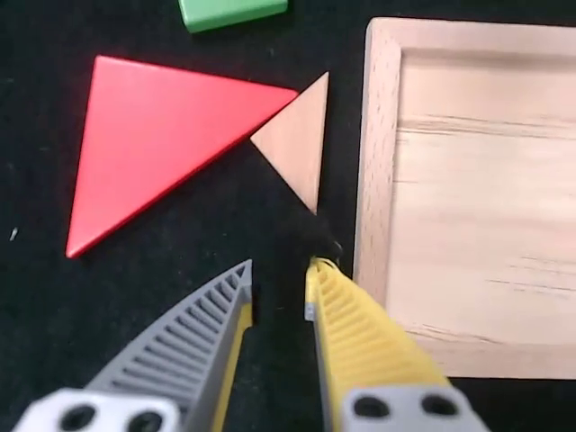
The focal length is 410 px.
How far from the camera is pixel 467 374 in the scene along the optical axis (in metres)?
0.143

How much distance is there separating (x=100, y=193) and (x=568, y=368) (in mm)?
172

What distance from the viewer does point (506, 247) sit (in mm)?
145

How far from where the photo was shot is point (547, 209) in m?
0.145

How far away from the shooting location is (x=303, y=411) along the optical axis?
0.482 feet

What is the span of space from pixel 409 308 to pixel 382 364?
65 millimetres

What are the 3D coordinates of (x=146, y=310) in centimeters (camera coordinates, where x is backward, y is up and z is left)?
(-14.4, -3.5, 4.6)

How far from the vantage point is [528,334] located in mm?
146

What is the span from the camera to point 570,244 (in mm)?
145

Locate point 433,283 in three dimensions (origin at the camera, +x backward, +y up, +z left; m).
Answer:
(-0.145, -0.026, -0.055)

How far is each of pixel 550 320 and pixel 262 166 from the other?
0.116 metres

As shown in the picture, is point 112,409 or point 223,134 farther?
point 223,134

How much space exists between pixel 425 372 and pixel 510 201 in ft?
0.291

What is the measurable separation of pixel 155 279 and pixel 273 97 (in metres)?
0.074

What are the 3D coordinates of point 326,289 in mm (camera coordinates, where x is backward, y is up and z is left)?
(-115, -22, -13)

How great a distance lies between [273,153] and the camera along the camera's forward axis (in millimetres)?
136

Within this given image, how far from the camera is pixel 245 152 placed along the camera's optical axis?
0.142m

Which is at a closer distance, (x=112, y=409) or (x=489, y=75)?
(x=112, y=409)

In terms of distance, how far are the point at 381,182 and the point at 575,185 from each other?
69 mm

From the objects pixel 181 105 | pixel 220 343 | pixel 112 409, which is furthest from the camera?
pixel 181 105

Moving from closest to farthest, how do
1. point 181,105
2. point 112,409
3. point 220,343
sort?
point 112,409 < point 220,343 < point 181,105

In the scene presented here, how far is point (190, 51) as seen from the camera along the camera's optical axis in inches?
5.54

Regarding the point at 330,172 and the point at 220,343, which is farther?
the point at 330,172
